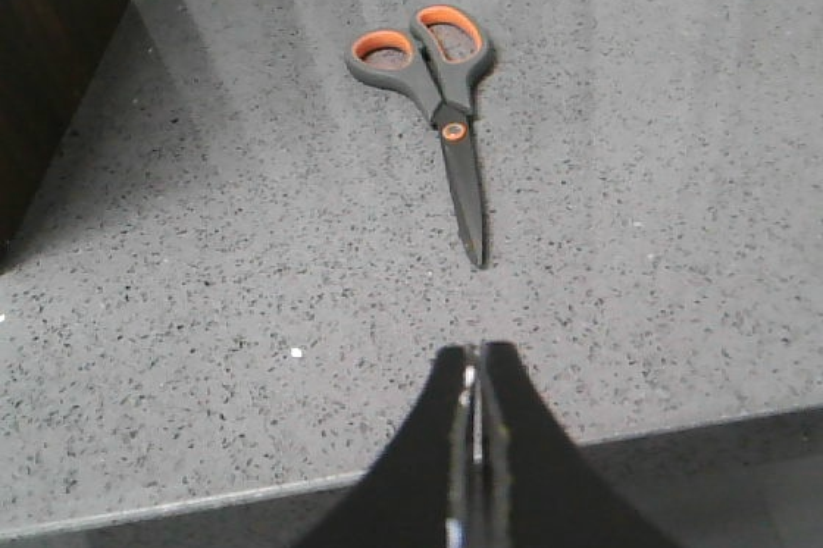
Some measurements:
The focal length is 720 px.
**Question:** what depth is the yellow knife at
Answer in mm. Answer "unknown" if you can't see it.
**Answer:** unknown

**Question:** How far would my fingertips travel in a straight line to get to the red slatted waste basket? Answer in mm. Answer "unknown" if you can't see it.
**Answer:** unknown

